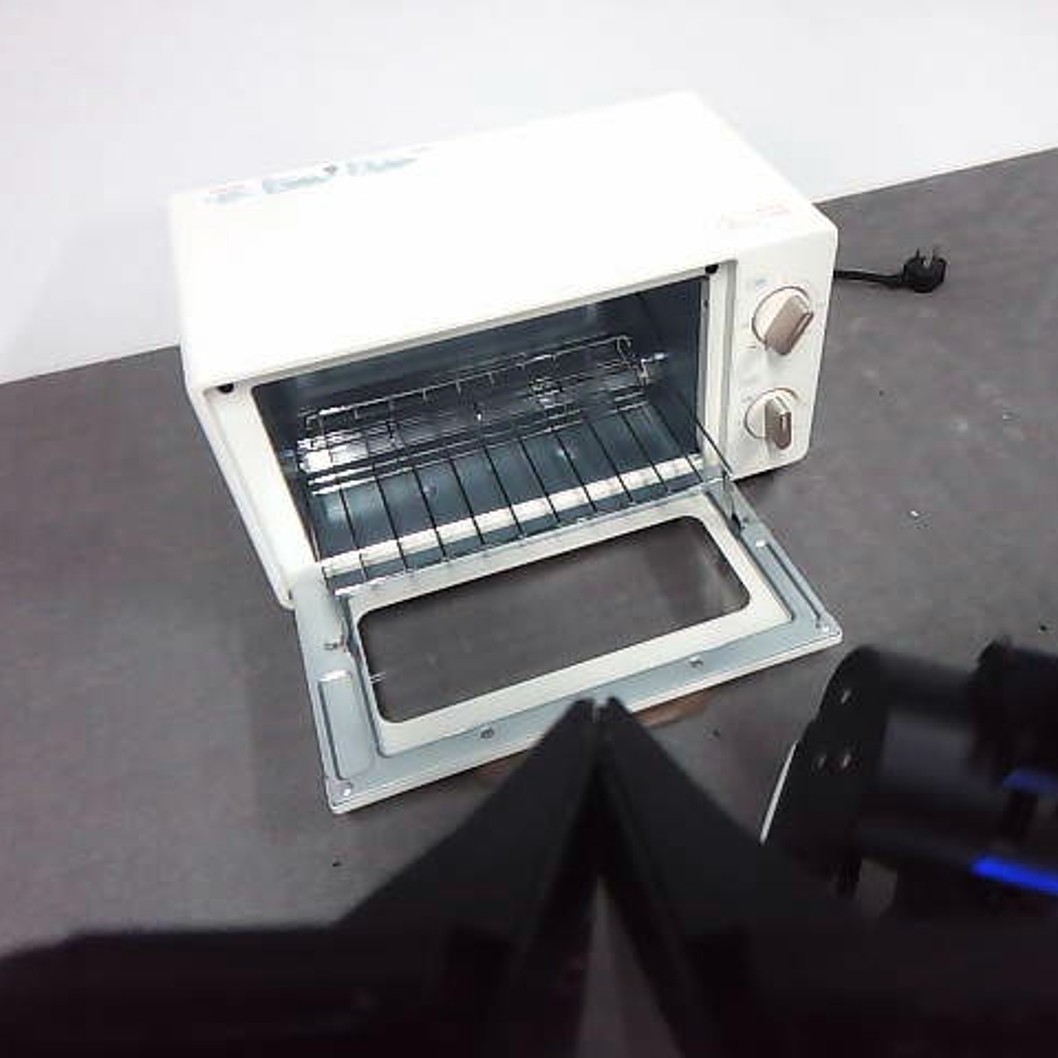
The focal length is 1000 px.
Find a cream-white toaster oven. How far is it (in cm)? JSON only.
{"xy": [503, 245], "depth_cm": 56.5}
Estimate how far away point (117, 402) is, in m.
0.817
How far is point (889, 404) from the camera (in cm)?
76.3
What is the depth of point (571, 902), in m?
0.101
